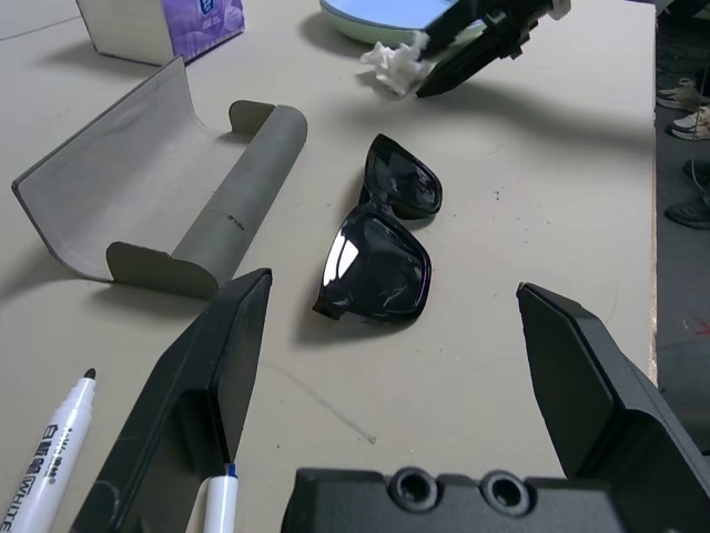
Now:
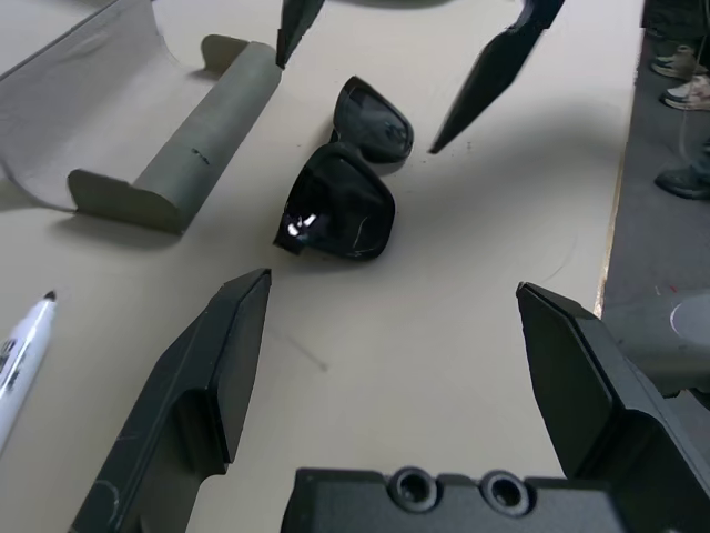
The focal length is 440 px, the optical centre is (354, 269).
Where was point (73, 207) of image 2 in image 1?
[110, 277]
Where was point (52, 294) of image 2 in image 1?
[92, 372]
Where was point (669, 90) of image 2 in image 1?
[675, 121]
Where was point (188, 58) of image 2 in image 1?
[216, 124]
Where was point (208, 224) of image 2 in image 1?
hidden
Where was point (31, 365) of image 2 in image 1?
[73, 449]
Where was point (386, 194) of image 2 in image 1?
[420, 251]
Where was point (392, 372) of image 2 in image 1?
[443, 445]
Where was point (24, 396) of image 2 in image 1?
[65, 484]
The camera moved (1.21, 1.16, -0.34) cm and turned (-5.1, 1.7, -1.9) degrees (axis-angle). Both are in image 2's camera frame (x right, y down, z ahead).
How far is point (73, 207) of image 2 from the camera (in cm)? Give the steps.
In image 1: (110, 277)
Lens distortion: small
Without the rotation = (110, 277) rotated by (5.1, -1.7, 1.9) degrees = (92, 229)
Disparity in y = 229 - 207 = 22 px
Pixels from centre = 229 - 269 = -40 px
Depth = (focal length × move down - pixels from centre × move ahead) / disparity = (440 × 1.16 - (-40) × (-0.34)) / 22 = (510.4 - 13.6) / 22 = 496.8 / 22 = 22.6 cm
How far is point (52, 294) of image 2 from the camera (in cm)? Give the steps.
In image 1: (92, 372)
Lens distortion: small
Without the rotation = (92, 372) rotated by (5.1, -1.7, 1.9) degrees = (76, 324)
Disparity in y = 324 - 294 = 30 px
Pixels from centre = 324 - 269 = 55 px
Depth = (focal length × move down - pixels from centre × move ahead) / disparity = (440 × 1.16 - 55 × (-0.34)) / 30 = (510.4 - (-18.7)) / 30 = 529.1 / 30 = 17.6 cm
